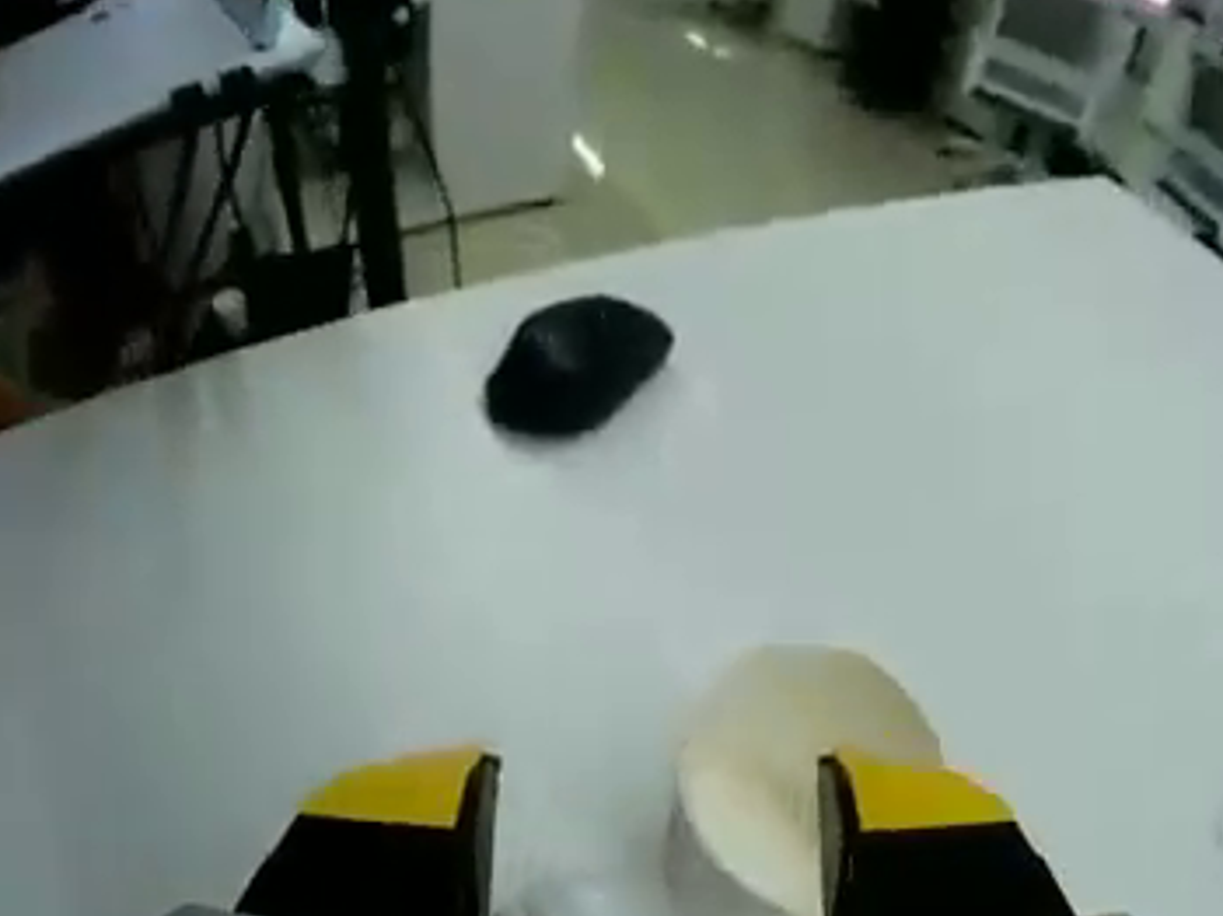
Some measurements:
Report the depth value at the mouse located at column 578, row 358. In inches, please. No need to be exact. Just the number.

13

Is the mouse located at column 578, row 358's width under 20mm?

no

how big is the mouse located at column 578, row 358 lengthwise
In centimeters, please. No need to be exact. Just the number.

9

